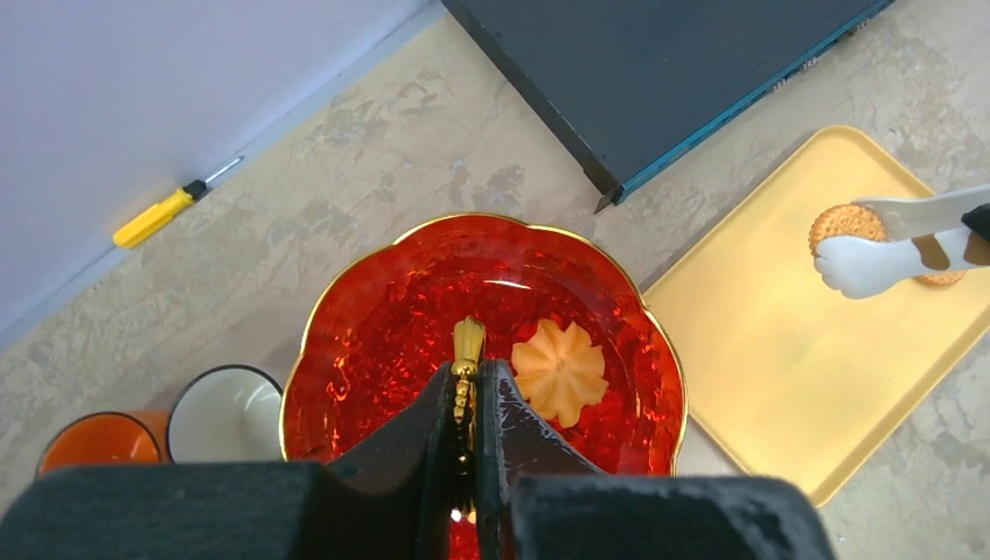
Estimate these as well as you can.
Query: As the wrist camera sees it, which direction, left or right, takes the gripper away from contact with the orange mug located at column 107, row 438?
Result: right
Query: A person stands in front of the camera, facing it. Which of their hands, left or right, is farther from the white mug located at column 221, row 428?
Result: left
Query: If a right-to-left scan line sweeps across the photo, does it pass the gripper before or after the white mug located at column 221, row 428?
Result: before
